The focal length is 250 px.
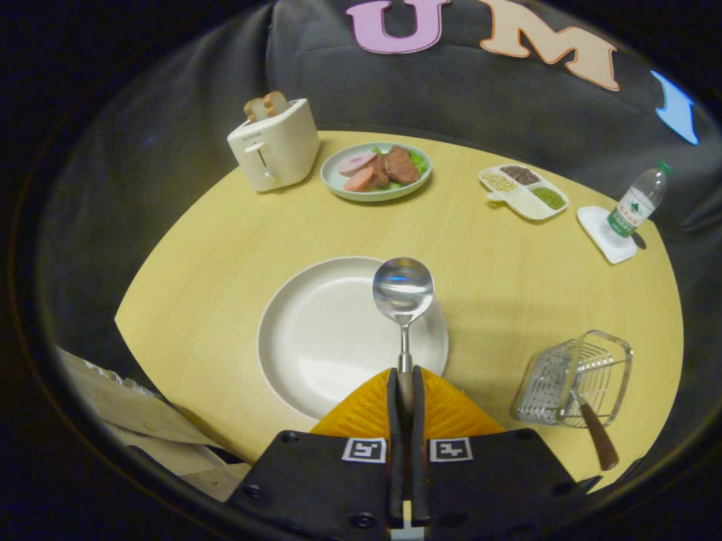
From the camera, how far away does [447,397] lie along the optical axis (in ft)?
0.327

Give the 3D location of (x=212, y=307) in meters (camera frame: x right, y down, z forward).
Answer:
(-0.242, 0.063, 0.339)

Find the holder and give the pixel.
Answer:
[575,378]

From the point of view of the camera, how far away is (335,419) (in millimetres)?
86

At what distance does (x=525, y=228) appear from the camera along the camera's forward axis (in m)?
0.334

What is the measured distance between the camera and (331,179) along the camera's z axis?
460 millimetres

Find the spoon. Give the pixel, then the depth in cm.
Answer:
(403, 292), 17.7 cm

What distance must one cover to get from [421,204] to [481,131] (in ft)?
1.249

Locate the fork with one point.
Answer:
(594, 431)

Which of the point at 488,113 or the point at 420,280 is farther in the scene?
the point at 488,113

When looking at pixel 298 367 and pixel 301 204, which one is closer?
pixel 298 367

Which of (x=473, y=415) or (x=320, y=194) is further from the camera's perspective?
(x=320, y=194)

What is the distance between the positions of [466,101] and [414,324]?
630 millimetres

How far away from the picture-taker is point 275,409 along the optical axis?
0.240m

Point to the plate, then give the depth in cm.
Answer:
[313, 338], 27.8 cm

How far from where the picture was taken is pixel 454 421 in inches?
3.04

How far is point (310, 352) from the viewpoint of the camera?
269 millimetres

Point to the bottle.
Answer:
(635, 204)

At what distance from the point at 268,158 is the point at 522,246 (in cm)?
46.9

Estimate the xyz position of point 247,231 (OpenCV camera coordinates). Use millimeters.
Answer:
(-217, -85, 426)

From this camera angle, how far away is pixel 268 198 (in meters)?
0.473

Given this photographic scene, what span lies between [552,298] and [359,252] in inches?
11.20
